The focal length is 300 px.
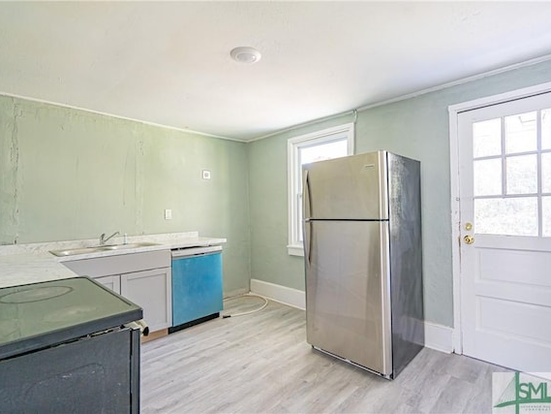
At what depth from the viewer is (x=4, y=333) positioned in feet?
2.53

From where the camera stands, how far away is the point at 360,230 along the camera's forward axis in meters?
2.22

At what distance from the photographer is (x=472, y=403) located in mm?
1829

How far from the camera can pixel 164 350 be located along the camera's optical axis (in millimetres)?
2663

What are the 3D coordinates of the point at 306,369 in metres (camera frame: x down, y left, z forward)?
(1.25, -0.24, 2.29)

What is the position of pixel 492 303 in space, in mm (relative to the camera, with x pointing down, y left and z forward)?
(755, -1693, 2292)

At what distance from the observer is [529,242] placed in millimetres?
2122

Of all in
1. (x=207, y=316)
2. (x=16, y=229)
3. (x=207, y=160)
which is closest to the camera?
(x=16, y=229)

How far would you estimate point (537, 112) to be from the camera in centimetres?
210

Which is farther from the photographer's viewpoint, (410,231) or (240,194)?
(240,194)

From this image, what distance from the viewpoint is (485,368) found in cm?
221

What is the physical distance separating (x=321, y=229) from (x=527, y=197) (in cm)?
152

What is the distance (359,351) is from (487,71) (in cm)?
235

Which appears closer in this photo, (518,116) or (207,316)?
(518,116)

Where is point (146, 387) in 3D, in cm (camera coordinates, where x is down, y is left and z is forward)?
(126, 90, 211)

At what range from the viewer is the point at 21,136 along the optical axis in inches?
106

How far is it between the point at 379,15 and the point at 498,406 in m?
2.41

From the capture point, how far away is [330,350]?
244 centimetres

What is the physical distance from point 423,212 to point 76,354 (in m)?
2.62

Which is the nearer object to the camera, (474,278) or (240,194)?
(474,278)

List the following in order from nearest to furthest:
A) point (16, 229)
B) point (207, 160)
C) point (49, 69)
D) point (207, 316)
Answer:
1. point (49, 69)
2. point (16, 229)
3. point (207, 316)
4. point (207, 160)

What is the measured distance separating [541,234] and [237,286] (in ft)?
11.1

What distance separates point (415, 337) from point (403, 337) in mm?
288
